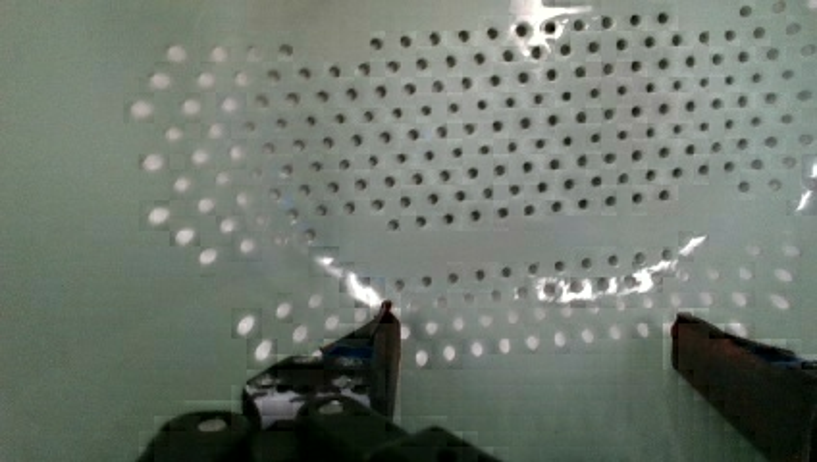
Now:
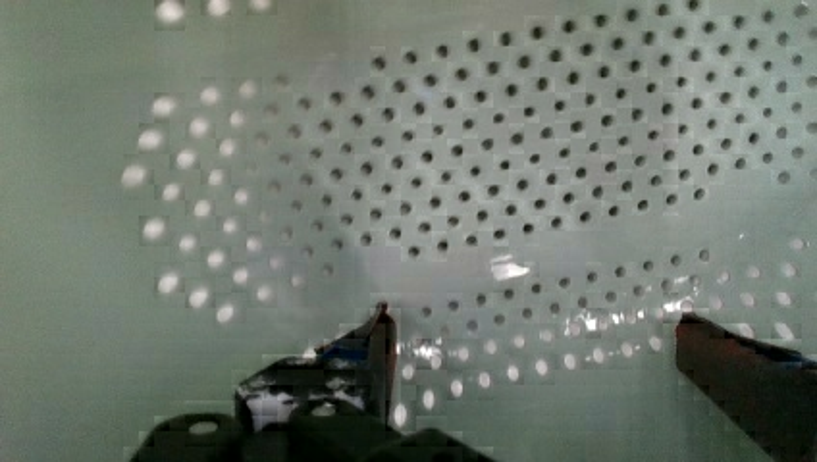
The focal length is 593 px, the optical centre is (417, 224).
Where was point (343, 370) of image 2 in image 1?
on the gripper
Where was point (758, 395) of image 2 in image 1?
on the gripper
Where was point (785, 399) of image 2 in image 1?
on the gripper
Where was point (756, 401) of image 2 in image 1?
on the gripper
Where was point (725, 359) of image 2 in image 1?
on the gripper
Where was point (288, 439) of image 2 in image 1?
on the gripper
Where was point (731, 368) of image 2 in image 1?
on the gripper
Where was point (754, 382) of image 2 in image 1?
on the gripper
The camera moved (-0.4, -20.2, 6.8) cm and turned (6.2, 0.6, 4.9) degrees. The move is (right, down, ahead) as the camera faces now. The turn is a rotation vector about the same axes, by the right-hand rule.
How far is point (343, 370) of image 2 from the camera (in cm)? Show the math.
Match in image 1: it moves with the camera, so can't triangulate
Depth ≈ 11.9 cm
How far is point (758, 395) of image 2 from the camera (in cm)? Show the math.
Match in image 1: it moves with the camera, so can't triangulate
Depth ≈ 13.4 cm
